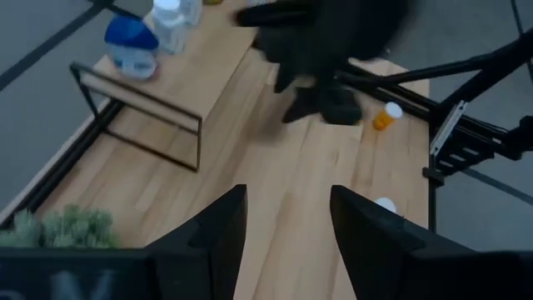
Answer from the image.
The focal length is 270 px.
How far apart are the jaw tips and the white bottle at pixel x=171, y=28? About 41.9 cm.
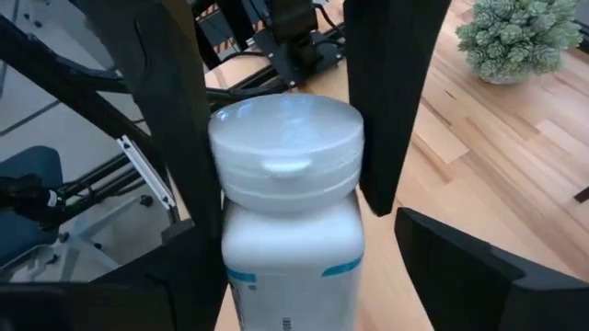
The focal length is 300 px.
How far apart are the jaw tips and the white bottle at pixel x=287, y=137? About 5.0 cm.
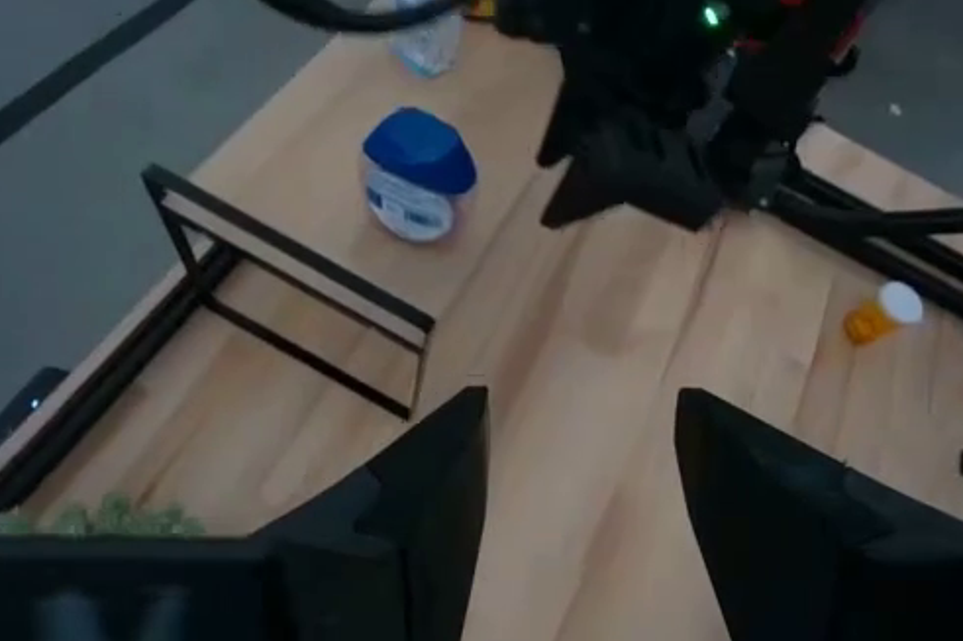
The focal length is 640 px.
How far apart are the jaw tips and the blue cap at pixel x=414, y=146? About 29.8 cm.
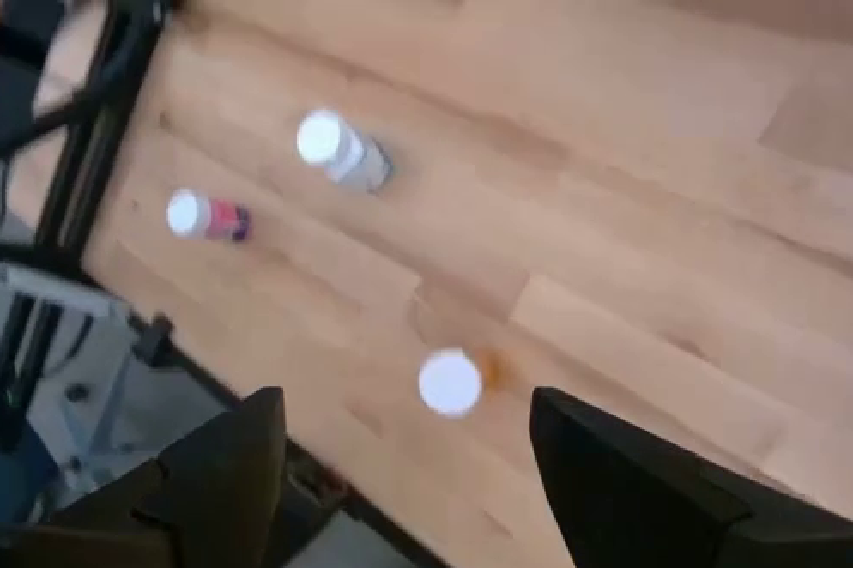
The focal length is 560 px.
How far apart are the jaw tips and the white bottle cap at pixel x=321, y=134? About 34.9 cm.
